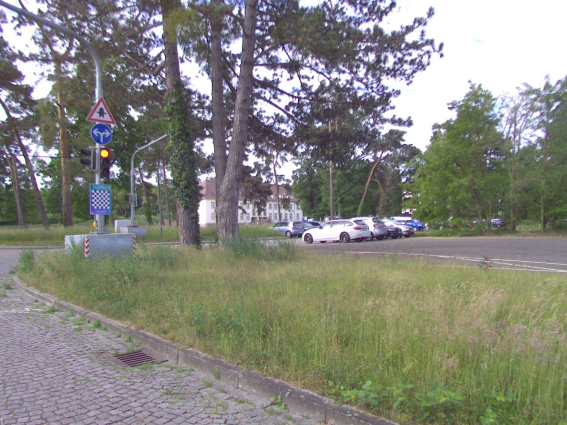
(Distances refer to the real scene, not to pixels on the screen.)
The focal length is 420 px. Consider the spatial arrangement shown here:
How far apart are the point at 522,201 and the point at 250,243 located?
74.4 feet

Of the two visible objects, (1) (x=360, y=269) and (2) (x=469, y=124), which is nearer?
(1) (x=360, y=269)

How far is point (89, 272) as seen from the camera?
334 inches

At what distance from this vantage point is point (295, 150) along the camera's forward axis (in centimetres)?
1820

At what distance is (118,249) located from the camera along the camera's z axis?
1028cm

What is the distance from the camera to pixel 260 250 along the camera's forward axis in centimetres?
1208

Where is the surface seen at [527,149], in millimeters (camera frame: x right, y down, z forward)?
(14836, -3722, 25997)

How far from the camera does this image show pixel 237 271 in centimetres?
1025

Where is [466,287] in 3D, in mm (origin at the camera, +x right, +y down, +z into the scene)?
(2962, 1183, 6920)

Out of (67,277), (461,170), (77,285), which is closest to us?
(77,285)

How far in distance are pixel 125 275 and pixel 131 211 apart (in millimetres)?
24287

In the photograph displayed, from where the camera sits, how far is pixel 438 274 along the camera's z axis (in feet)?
26.5

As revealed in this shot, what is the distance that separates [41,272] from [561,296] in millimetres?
10982

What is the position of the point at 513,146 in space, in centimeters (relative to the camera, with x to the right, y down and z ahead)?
(1403, -394, 2605)

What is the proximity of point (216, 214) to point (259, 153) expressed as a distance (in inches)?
276

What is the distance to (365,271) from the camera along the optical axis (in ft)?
29.4

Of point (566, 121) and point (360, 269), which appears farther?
point (566, 121)

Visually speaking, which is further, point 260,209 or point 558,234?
point 260,209

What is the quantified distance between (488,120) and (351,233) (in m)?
13.4

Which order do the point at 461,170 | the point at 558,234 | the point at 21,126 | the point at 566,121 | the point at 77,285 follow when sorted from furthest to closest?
1. the point at 21,126
2. the point at 461,170
3. the point at 566,121
4. the point at 558,234
5. the point at 77,285

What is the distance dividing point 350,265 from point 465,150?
68.9 feet

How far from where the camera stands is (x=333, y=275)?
29.3 feet

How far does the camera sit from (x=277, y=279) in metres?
8.76
